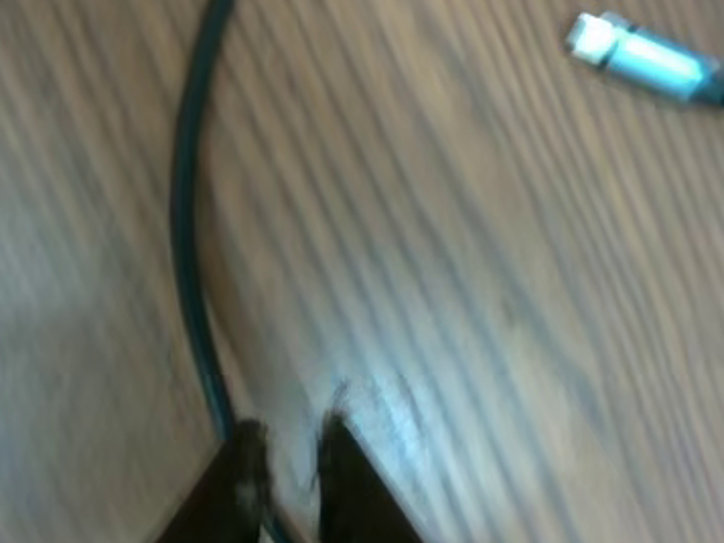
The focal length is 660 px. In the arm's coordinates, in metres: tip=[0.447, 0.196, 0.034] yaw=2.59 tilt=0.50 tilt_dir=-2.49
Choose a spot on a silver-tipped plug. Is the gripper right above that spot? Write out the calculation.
Silver-tipped plug: at (633, 55)
Where the gripper would land: (256, 387)
Error right in the picture ≈ 0.085 m
Error up in the picture ≈ 0.072 m
Picture right, in the arm's axes = (cos(yaw), sin(yaw)) = (cos(2.59), sin(2.59)) = (-0.852, 0.524)
Picture up, in the arm's axes = (-sin(yaw), cos(yaw)) = (-0.524, -0.852)
Move = error right * picture right + error up * picture up = 0.085 * (-0.852, 0.524) + 0.072 * (-0.524, -0.852) = (-0.110, -0.017) m
Target = tip + move = (0.447, 0.196) + (-0.110, -0.017) = (0.337, 0.179) m
Length of the move = sqrt((-0.110)^2 + (-0.017)^2) = 0.111 m
Lined up (within 0.02 m)? 0.111 >= 0.02, so no
